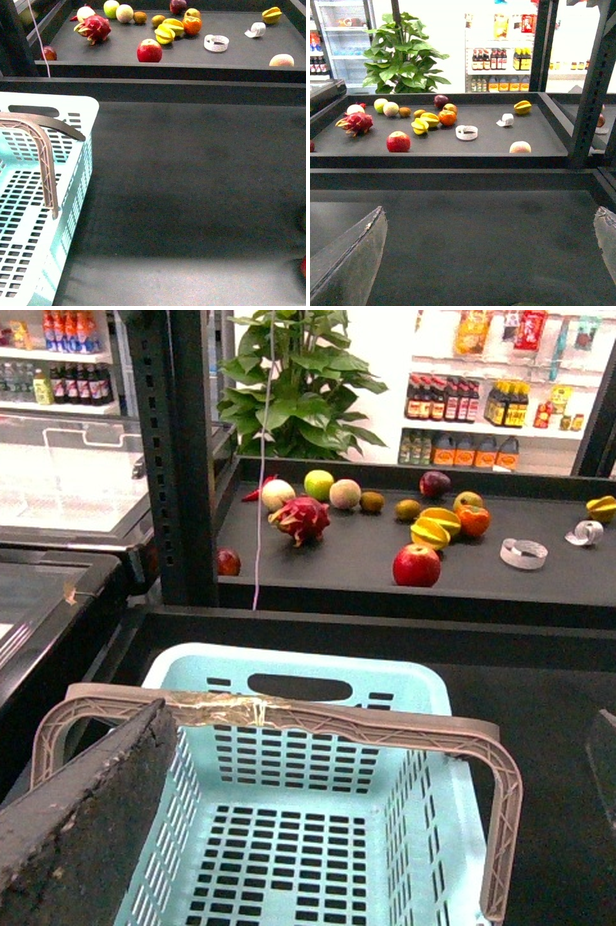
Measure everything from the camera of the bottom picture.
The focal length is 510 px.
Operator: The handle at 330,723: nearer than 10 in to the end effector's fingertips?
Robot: yes
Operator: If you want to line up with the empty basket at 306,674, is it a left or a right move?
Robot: Confirmed: left.
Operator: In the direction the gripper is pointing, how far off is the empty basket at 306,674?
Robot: It's 0.358 m.
